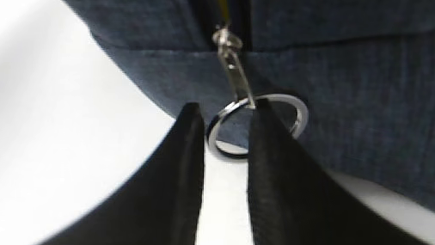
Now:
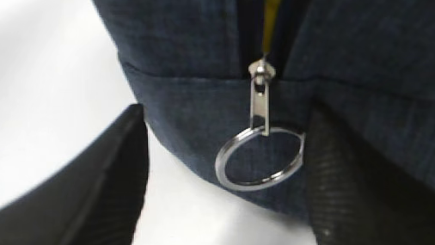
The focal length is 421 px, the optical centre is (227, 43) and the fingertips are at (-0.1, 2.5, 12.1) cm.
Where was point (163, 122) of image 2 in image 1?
[154, 92]
